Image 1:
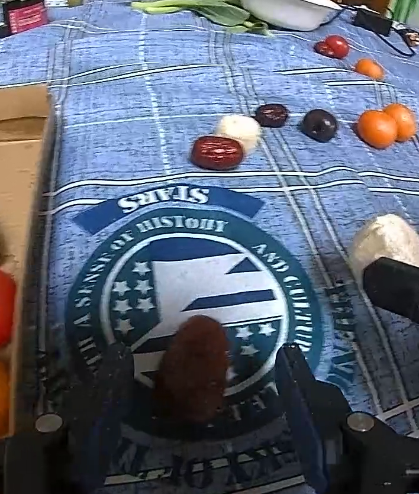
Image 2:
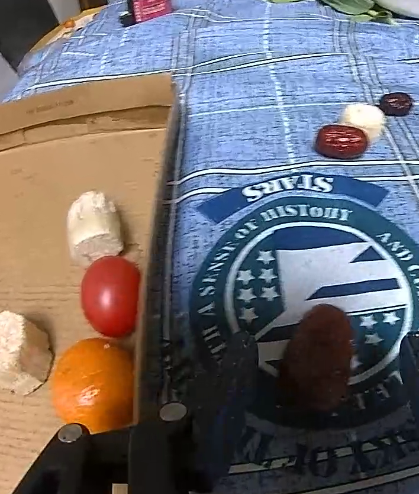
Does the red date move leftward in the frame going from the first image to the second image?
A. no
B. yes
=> A
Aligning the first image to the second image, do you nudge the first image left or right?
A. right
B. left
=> A
